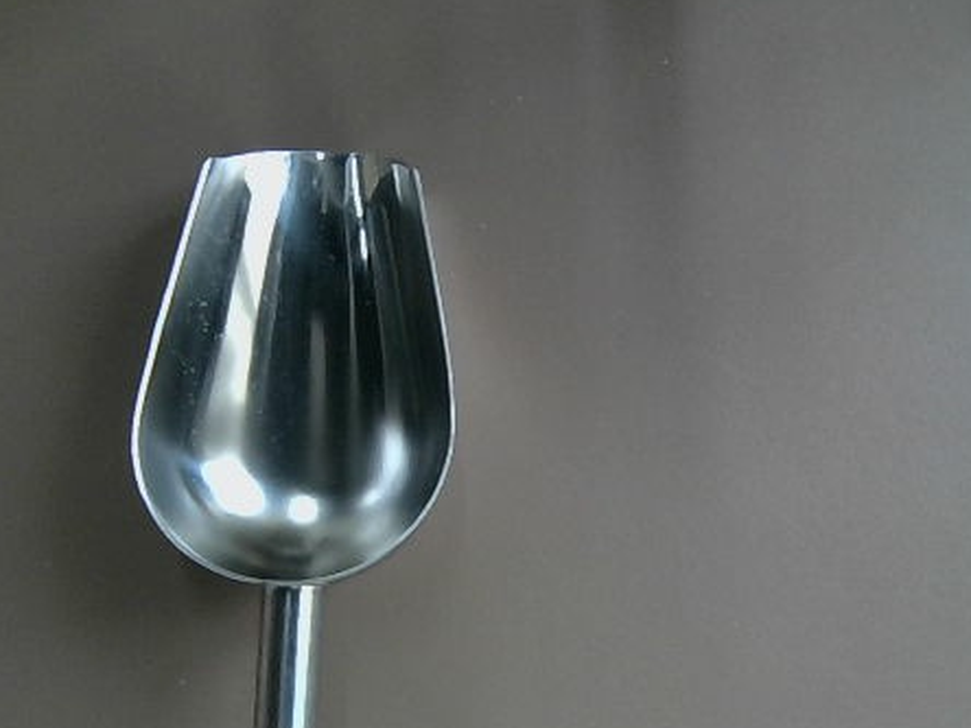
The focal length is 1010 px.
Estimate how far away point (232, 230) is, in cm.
32.2
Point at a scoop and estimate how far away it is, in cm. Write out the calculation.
Pixel: (291, 447)
Opposite edges: (137, 483), (390, 552)
Size in pixels = sqrt((390 - 137)**2 + (552 - 483)**2) = 262 px
Physical size ~ 7.7 cm
Depth = focal length * physical size / size in pixels = 1010 * 7.7 / 262 = 29.7 cm
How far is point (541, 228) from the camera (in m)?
0.342
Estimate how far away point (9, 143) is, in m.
0.341
